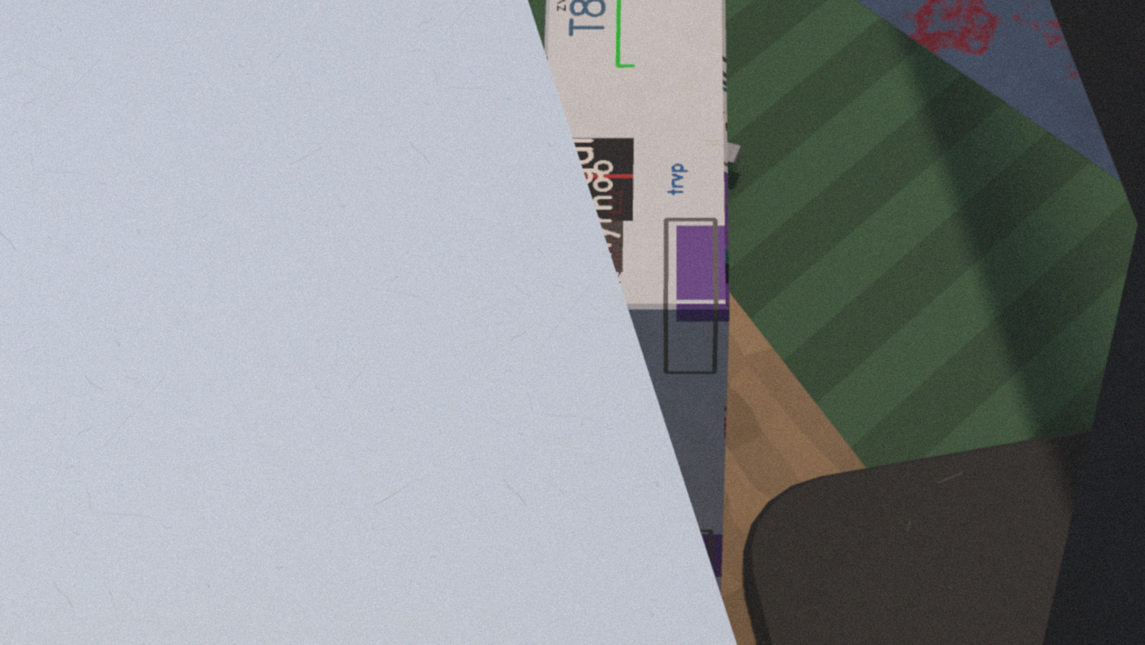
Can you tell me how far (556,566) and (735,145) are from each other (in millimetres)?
442

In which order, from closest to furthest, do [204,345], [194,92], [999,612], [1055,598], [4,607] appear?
[4,607], [204,345], [194,92], [1055,598], [999,612]

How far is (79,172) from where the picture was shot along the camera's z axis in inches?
14.16

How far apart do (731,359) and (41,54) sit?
376 mm

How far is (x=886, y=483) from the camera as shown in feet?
2.266

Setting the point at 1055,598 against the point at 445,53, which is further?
the point at 1055,598

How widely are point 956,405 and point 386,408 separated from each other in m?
0.400

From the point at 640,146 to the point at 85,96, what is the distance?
209 millimetres

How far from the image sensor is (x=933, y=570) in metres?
0.675

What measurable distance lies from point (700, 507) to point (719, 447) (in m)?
0.024

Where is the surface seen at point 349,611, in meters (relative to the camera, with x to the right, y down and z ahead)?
(-0.026, 0.034, 0.319)

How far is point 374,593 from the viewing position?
0.321m

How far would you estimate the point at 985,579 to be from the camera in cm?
67.4

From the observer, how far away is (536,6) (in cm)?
80.4

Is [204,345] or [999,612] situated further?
[999,612]

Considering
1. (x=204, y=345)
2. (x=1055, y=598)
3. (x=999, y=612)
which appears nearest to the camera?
(x=204, y=345)

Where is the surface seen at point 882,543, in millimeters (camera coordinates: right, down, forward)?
(78, 55, 680)

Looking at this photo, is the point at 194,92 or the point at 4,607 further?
the point at 194,92

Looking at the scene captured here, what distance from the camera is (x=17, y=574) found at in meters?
0.324

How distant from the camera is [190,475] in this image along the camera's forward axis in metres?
0.331

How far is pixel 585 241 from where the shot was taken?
351 mm

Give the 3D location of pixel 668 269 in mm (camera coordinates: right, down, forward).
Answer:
(19, -11, 542)

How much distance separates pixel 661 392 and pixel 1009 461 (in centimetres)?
16.3
